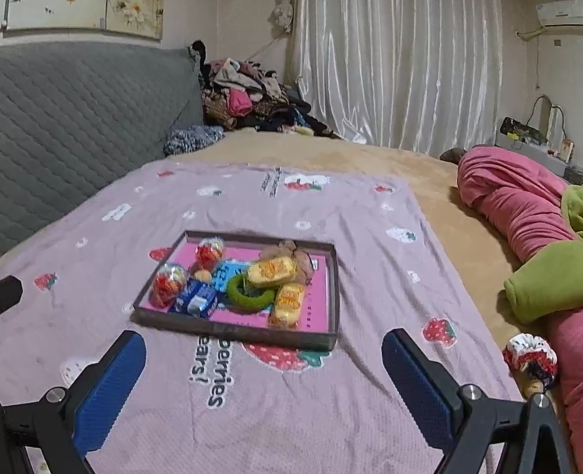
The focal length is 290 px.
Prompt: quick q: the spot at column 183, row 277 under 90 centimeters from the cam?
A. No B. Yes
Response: B.

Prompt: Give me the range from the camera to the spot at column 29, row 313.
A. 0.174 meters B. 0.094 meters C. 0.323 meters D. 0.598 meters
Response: C.

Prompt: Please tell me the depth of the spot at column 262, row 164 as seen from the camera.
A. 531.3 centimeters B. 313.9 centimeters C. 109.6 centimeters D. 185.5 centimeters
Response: C.

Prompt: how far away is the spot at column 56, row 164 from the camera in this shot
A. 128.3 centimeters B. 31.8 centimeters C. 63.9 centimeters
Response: C.

